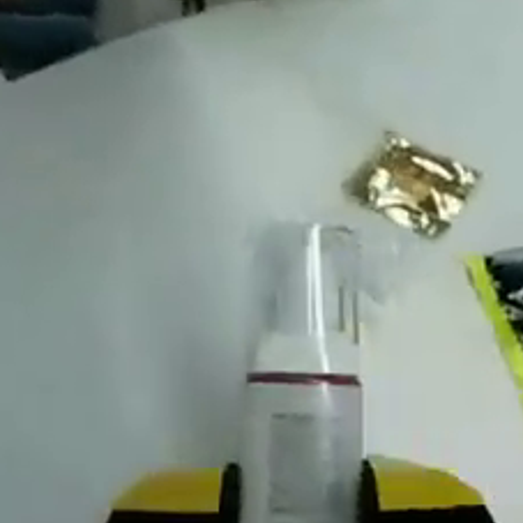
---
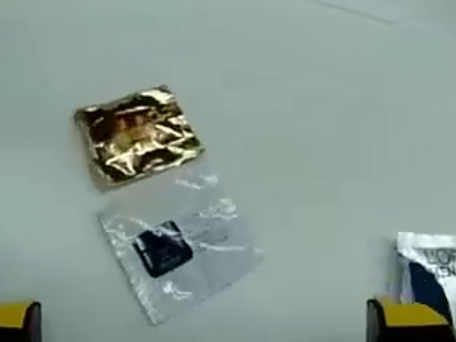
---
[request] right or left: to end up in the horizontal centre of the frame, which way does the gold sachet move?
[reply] Right
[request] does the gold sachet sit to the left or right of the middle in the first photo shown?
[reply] Right
